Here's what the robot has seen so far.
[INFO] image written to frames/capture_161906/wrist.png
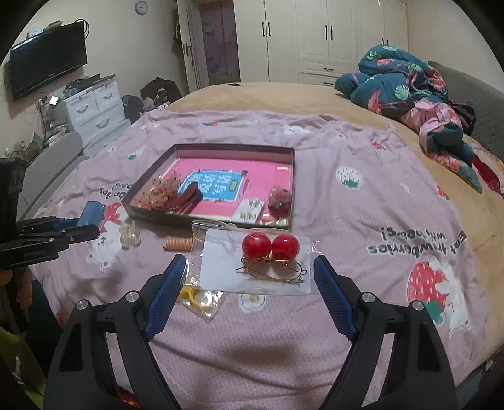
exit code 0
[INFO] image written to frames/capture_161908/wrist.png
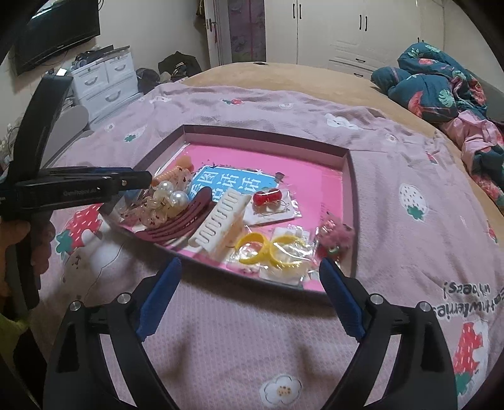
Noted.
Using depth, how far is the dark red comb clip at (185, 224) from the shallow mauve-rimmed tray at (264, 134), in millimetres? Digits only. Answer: 195
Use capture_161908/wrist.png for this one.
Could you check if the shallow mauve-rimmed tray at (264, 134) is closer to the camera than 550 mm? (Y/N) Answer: Y
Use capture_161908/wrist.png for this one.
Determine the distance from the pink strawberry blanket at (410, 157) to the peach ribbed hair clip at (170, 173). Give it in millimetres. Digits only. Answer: 457
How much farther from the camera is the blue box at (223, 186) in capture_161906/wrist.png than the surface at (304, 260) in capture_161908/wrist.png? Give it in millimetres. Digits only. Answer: 207
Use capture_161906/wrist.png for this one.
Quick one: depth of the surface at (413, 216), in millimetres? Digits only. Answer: 267
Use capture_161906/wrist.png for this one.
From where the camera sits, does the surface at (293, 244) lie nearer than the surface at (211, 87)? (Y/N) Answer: Y
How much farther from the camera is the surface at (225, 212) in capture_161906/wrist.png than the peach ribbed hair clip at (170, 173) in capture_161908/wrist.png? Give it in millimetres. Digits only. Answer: 101
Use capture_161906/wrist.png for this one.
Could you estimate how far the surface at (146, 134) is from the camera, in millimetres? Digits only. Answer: 612
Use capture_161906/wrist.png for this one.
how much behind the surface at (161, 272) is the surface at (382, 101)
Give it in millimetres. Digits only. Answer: 512
